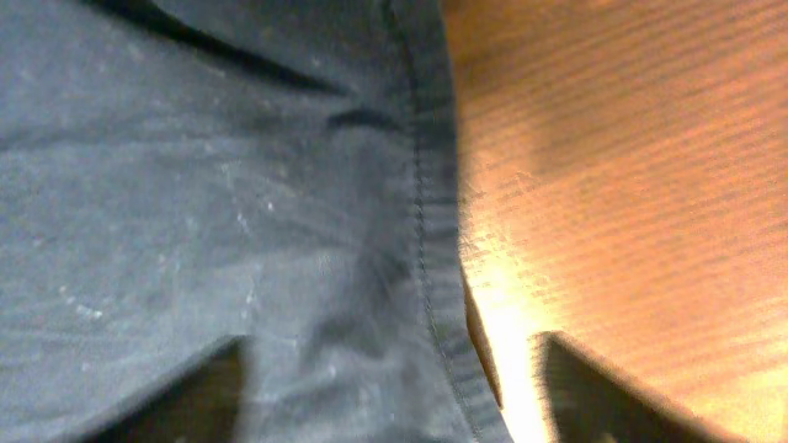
sideways offset of the fabric located at (228,167) from fingertips (meters): left: 0.052
TCP to the fabric located at (228,167) along tool axis (meters): 0.050
wrist-cam vertical offset from the gripper's centerline to the fabric located at (228,167) (meters): up: 0.033
